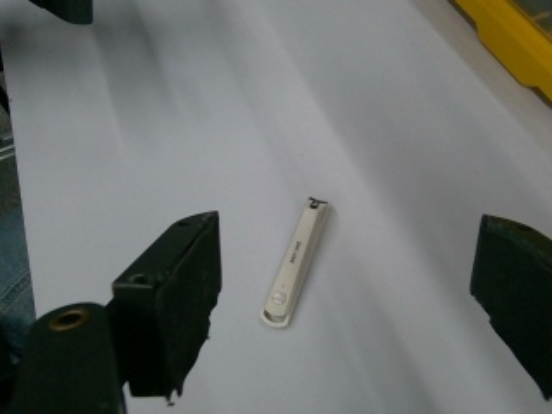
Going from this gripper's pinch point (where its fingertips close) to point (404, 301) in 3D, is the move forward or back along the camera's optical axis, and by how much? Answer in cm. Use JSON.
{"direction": "forward", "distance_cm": 7.6}

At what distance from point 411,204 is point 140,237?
161 mm

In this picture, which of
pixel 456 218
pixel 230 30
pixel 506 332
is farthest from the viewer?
pixel 230 30

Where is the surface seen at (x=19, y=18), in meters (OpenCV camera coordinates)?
(-0.225, -0.167, 0.351)

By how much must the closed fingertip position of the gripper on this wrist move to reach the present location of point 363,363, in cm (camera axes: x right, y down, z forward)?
(2.3, 7.0, 6.8)

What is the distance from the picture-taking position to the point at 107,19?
1.082 feet

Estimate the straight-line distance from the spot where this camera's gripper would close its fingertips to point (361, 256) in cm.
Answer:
9.7

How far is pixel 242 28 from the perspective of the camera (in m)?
0.297

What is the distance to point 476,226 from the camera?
0.196 m

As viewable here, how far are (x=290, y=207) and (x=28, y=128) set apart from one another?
20.7cm

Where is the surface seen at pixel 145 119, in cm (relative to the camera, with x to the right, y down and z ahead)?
(-9.1, -6.2, 27.4)

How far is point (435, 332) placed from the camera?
17.8 cm

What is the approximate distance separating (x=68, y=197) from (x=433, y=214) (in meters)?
0.229

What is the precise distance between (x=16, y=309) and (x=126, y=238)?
0.187 meters

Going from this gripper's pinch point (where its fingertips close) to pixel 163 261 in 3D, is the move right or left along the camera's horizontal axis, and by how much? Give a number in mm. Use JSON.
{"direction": "left", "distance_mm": 41}

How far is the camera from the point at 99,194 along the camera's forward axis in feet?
0.829

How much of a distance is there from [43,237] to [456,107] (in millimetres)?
272

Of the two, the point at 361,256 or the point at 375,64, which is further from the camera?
the point at 375,64

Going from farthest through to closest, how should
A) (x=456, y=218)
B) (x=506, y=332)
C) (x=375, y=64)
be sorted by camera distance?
(x=375, y=64) > (x=456, y=218) > (x=506, y=332)

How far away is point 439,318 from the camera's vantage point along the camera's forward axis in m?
0.180

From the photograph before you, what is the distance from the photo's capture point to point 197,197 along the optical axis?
0.237m

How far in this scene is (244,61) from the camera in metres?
0.282

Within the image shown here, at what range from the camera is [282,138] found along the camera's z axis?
0.803ft

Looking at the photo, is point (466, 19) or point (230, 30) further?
point (230, 30)

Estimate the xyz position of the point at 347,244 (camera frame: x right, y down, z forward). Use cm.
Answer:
(4.0, 2.1, 20.6)

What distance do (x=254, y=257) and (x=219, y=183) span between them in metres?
0.055

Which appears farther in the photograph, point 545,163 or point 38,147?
point 38,147
